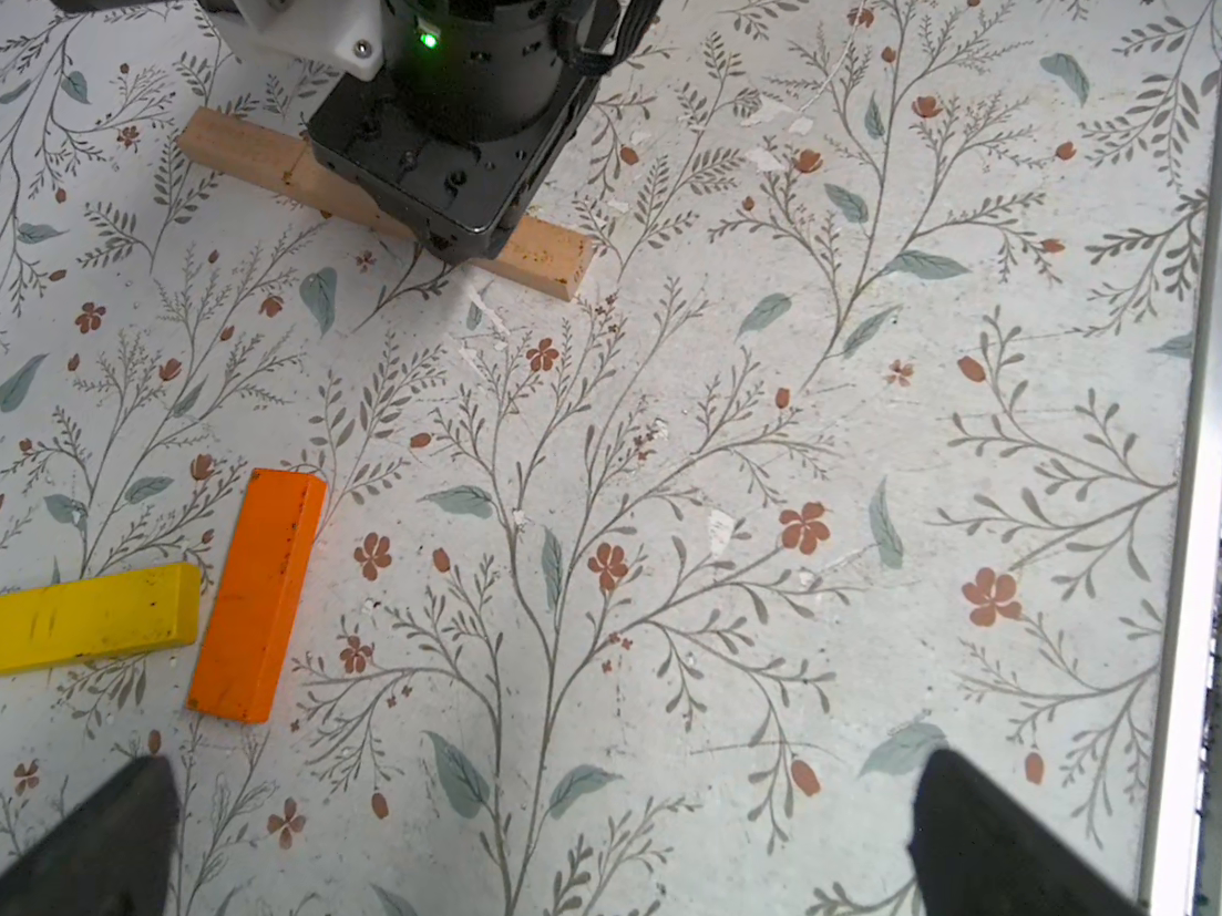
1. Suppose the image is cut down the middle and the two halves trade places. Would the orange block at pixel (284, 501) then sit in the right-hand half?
yes
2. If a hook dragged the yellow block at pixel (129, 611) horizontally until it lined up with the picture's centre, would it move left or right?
right
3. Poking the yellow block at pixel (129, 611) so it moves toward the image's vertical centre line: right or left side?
left
